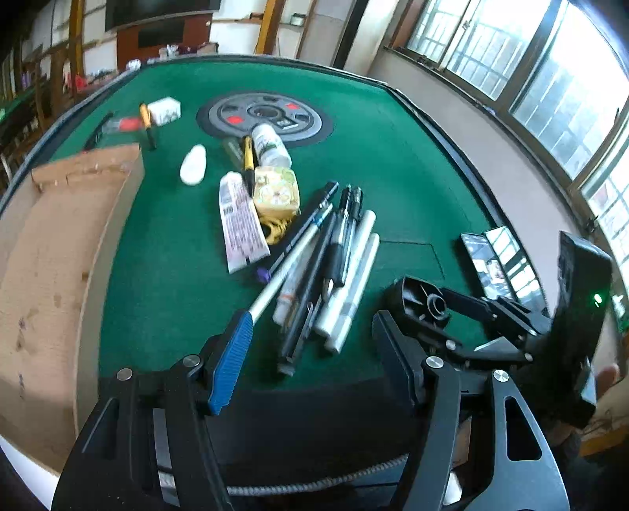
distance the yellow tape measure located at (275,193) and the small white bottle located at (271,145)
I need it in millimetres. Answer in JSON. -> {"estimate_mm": 64}
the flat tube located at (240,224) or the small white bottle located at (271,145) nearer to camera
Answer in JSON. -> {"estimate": "flat tube"}
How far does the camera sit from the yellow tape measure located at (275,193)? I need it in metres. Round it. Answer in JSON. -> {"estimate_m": 0.22}
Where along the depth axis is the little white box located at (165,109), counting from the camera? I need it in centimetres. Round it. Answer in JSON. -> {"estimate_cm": 27}
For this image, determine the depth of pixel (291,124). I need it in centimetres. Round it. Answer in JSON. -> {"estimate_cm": 34}
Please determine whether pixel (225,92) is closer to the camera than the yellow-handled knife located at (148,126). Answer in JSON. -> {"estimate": false}
